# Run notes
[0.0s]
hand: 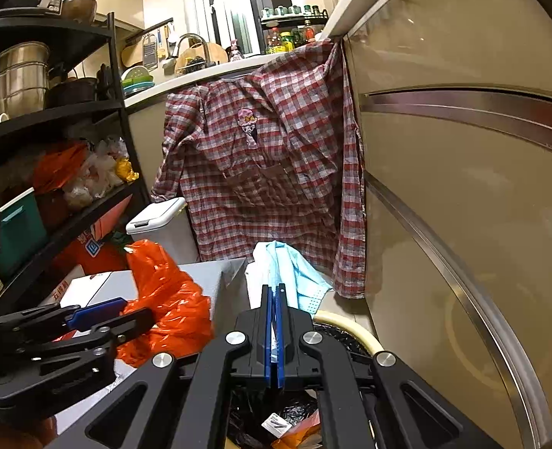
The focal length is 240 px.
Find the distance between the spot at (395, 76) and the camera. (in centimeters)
25.7
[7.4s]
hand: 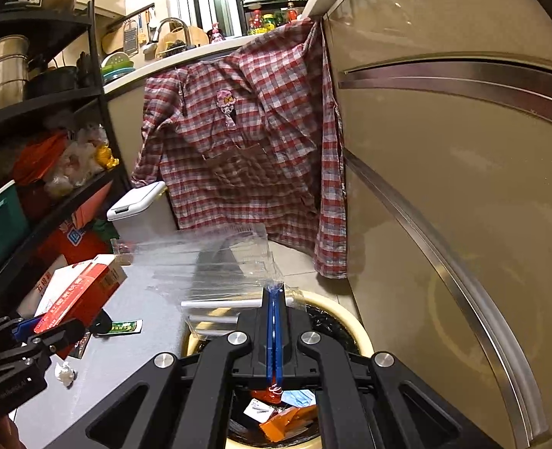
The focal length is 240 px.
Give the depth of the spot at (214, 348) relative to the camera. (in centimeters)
7.1
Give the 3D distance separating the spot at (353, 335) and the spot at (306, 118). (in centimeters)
48.5
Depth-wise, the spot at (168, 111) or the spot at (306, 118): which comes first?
spot at (306, 118)
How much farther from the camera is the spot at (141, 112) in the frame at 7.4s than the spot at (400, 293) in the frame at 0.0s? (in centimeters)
38.3
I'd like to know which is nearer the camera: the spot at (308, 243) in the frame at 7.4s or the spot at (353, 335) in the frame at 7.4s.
spot at (353, 335) in the frame at 7.4s
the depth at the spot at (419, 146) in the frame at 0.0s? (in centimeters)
25.0
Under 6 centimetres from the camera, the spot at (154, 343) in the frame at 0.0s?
nope
